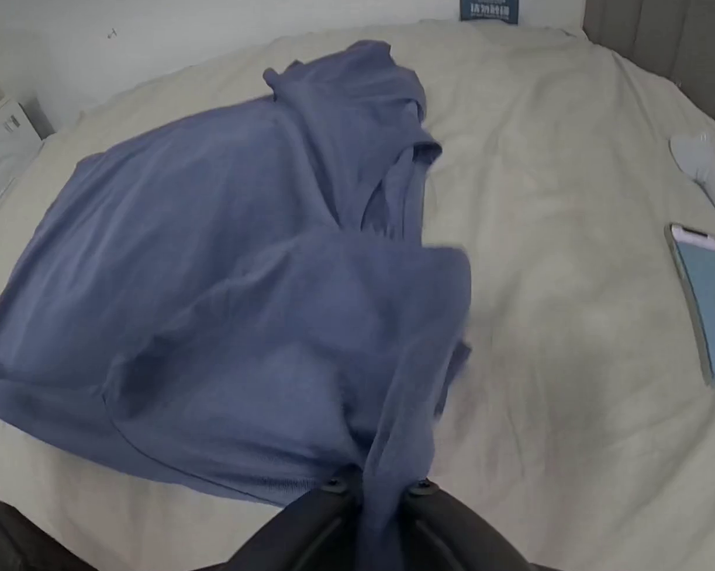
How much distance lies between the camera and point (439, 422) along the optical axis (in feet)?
0.519

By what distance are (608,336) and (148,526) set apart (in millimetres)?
313

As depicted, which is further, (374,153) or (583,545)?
(374,153)

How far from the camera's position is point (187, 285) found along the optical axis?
221 millimetres

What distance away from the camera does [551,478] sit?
0.422ft

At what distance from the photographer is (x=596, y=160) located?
254mm

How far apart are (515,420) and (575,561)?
0.281ft

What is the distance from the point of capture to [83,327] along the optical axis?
211mm

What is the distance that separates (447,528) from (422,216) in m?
0.213

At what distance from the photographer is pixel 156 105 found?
1.943 ft

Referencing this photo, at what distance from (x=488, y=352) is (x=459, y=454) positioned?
0.060 meters

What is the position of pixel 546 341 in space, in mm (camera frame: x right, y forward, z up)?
(110, 172, -30)

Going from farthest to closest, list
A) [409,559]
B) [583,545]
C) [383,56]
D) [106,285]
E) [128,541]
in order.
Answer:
1. [383,56]
2. [106,285]
3. [128,541]
4. [583,545]
5. [409,559]

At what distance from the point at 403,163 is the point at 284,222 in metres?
0.107

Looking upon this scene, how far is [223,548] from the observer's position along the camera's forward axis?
0.134m

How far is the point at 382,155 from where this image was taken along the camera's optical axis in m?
0.270

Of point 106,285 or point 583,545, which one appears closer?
point 583,545

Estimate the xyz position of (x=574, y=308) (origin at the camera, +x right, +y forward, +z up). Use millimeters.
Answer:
(136, 179, -11)

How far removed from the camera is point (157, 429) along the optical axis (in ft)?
0.510

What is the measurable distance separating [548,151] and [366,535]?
0.331 m

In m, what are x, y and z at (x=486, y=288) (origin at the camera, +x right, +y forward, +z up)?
(0.080, 0.199, -0.001)

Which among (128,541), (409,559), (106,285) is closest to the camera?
(409,559)

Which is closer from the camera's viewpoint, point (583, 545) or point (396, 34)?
point (583, 545)
